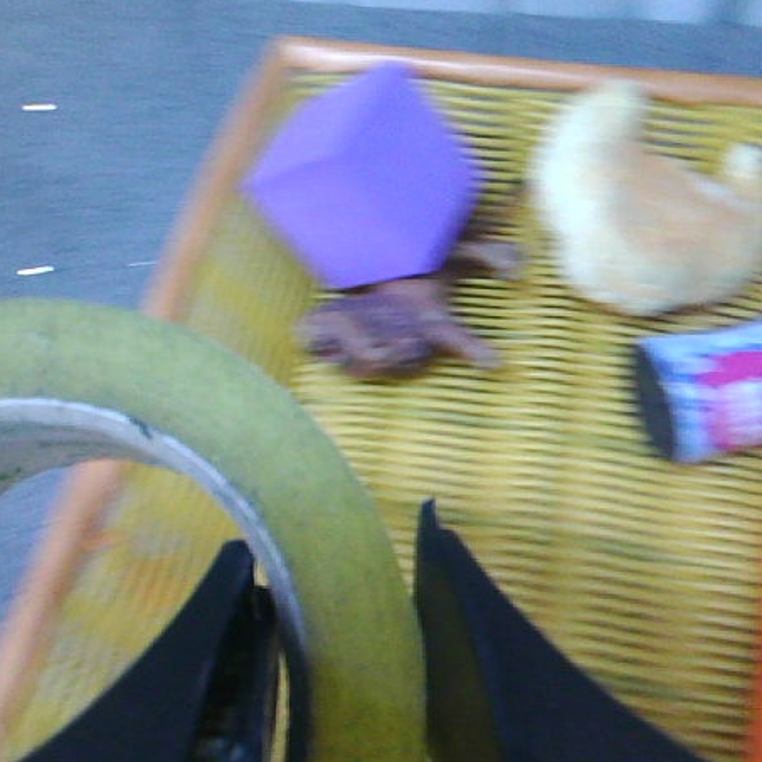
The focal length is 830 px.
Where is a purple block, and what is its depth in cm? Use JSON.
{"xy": [367, 177], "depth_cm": 31.9}
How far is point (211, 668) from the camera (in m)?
0.081
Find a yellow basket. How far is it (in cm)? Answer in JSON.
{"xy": [628, 550], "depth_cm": 31.1}
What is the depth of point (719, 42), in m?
0.450
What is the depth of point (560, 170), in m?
0.330
